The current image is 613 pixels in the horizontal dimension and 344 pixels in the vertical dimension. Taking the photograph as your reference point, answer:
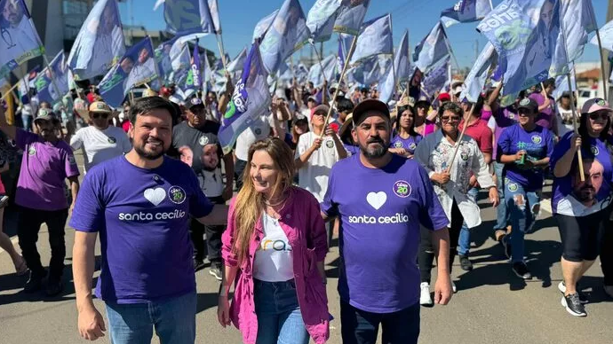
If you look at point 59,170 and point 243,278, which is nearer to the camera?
point 243,278

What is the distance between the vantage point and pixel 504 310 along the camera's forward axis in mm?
4361

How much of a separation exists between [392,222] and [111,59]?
5.33m

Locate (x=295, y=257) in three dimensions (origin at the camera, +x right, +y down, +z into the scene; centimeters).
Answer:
(-5, 42, 244)

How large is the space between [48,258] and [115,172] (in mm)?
4315

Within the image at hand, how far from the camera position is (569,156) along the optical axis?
13.8 feet

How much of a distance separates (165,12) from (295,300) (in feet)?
20.1

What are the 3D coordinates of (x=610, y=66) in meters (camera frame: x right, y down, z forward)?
(5.89, -2.04, 9.51)

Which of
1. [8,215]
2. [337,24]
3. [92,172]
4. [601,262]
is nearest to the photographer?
[92,172]

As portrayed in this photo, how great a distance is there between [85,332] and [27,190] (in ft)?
9.73

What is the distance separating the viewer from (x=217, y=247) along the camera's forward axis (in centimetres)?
540

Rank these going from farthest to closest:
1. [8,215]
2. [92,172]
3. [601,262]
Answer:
[8,215] → [601,262] → [92,172]

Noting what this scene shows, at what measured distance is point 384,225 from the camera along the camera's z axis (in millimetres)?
2492

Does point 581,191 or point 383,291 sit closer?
point 383,291

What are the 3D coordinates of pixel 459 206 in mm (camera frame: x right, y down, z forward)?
(1462, 326, 4694)

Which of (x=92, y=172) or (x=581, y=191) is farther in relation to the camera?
(x=581, y=191)

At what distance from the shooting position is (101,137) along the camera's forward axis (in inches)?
202

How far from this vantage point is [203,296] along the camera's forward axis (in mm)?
4764

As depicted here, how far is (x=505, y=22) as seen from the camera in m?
4.17

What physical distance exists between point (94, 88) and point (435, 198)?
10543 millimetres

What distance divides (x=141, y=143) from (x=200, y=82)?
1003 centimetres

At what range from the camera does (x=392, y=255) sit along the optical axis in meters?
2.49

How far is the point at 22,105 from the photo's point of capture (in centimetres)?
1706
